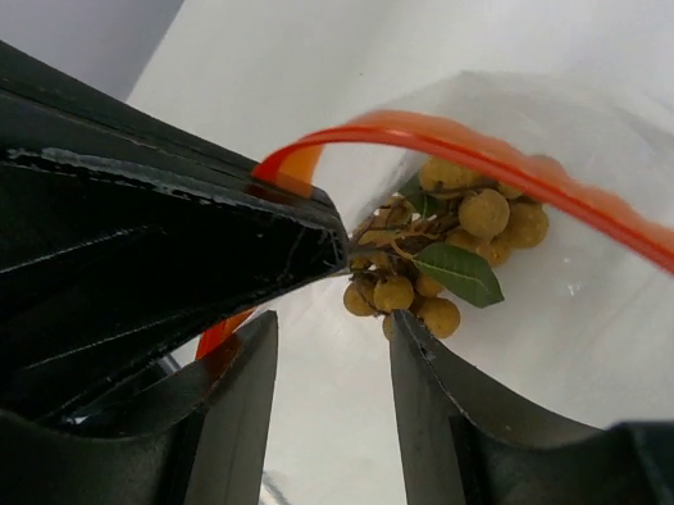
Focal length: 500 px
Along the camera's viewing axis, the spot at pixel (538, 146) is 12.7 inches out.
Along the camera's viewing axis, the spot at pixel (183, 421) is 2.8 inches out.
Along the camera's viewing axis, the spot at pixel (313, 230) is 3.7 inches out.
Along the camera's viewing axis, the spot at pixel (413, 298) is 11.2 inches out.
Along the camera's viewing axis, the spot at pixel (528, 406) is 3.1 inches out.
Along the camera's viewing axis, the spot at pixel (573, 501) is 1.6 inches out.
